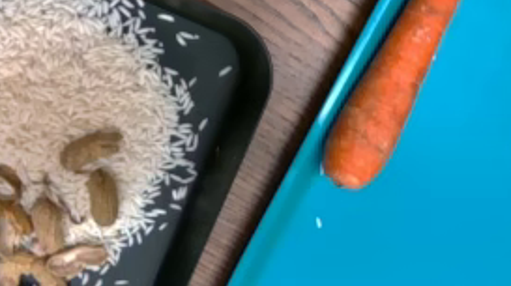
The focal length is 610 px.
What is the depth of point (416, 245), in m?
0.313
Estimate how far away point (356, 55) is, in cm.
27.0
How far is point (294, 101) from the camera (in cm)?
28.6
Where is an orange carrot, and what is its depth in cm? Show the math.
Position in the image: (373, 118)
Opposite edges: (385, 38), (431, 59)
Size in pixels = √((431 − 385)² + (59 − 38)²) = 51 px
Actual size ≈ 2.2 cm
Depth = focal length × actual size / size in pixels = 610 × 2.2 / 51 = 26.3 cm
